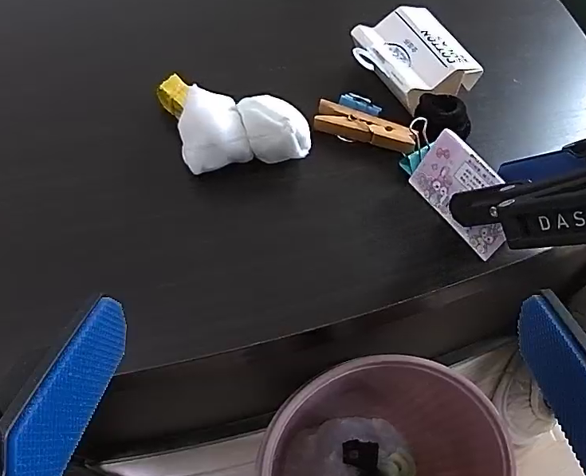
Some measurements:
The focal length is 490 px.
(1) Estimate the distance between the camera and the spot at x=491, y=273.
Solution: 24.9 cm
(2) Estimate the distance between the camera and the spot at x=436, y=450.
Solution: 47.4 cm
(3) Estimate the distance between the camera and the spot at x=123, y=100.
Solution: 28.6 cm
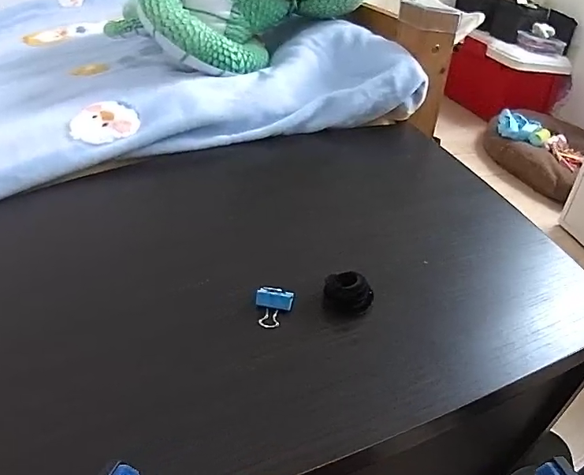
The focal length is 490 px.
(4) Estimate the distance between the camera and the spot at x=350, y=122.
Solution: 59.9 cm
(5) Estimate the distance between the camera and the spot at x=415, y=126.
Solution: 66.7 cm
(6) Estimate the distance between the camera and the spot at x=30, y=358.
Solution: 30.6 cm
